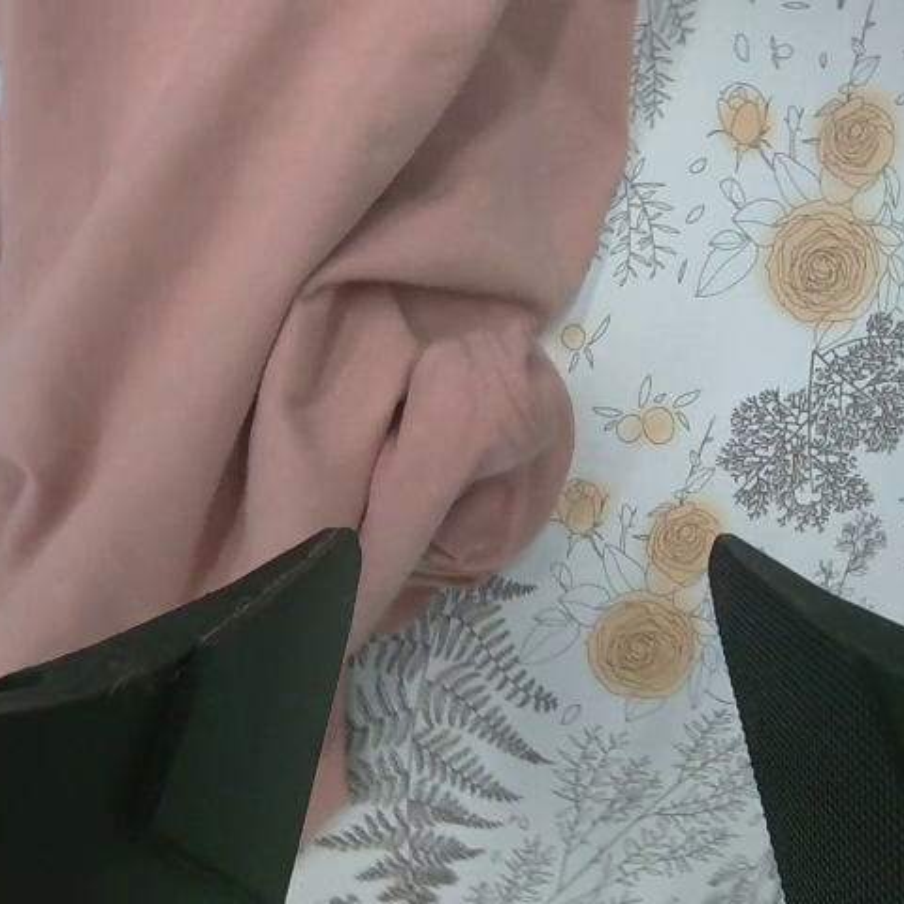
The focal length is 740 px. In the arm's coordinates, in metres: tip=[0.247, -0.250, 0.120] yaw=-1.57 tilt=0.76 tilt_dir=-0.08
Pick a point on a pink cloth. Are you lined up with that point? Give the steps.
Pink cloth: at (232, 285)
Spot straight below the gripper: (512, 491)
Gap right in the image ≈ -0.070 m
Gap up in the image ≈ 0.056 m
Image right, in the arm's axes = (cos(yaw), sin(yaw)) = (cos(-1.57), sin(-1.57)) = (0.001, -1.000)
Image up, in the arm's axes = (-sin(yaw), cos(yaw)) = (1.000, 0.001)
Move = gap right × image right + gap up × image up = -0.070 × (0.001, -1.000) + 0.056 × (1.000, 0.001) = (0.056, 0.070) m
New position = tip + move = (0.247, -0.250) + (0.056, 0.070) = (0.303, -0.180) m
Length of the move = √(0.056² + 0.070²) = 0.090 m
Lined up (within 0.02 m)? 0.090 ≥ 0.02, so no
